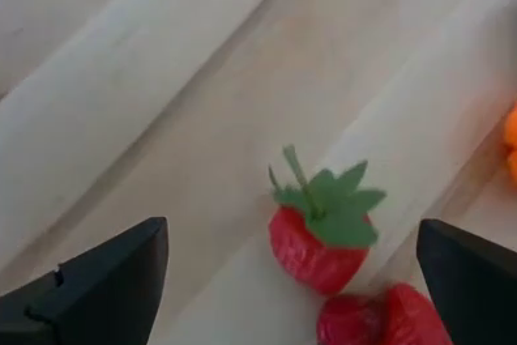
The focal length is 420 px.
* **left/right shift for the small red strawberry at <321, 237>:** 1 centimeter right.
